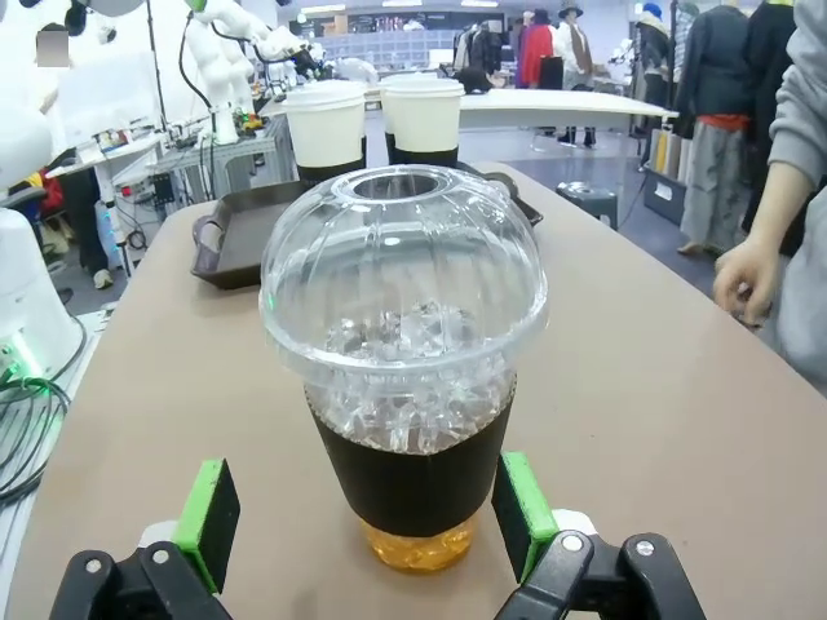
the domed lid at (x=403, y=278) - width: 8.1cm.
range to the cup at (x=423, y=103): 47.2cm.
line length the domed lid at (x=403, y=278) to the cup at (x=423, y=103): 42.0cm.
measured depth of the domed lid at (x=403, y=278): 11.8cm.
